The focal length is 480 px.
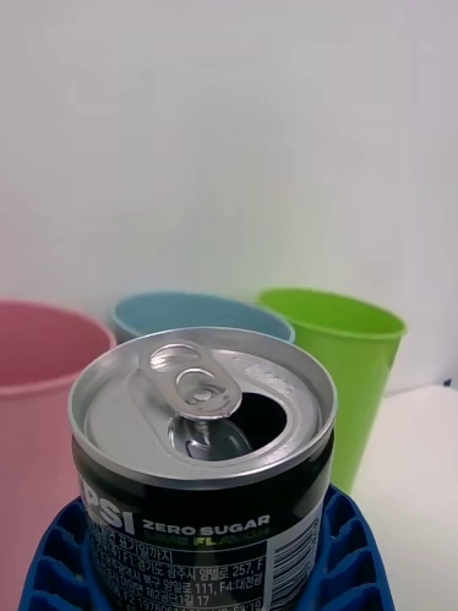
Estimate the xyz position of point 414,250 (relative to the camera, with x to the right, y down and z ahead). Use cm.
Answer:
(27.8, -8.2, 73.8)

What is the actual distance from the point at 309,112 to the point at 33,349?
1.229 ft

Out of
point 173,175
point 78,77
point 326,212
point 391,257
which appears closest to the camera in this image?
point 78,77

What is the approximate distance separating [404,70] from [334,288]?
271 mm

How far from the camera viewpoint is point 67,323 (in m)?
0.392

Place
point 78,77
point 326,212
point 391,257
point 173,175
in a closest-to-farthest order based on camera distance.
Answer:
point 78,77 → point 173,175 → point 326,212 → point 391,257

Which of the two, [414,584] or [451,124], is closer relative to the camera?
[414,584]

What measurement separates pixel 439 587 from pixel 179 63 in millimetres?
543

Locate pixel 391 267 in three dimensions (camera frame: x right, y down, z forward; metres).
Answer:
(0.239, -0.055, 0.722)

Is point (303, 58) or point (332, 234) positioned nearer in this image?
point (303, 58)

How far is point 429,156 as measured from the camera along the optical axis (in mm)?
675

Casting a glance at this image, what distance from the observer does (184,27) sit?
0.428 m

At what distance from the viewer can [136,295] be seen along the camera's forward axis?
468 millimetres

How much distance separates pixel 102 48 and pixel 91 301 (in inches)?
8.41

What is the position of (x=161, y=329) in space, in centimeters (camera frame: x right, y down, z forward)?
(-7.0, 2.5, 49.0)

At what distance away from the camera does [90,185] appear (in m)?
0.421

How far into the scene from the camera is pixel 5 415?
0.261 meters

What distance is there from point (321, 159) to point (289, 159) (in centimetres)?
4.8

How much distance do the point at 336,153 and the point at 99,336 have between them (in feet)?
1.200

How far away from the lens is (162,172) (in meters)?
0.457

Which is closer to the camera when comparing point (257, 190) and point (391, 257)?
point (257, 190)

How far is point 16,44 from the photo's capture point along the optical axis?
1.175ft

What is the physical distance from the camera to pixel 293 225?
0.577 meters
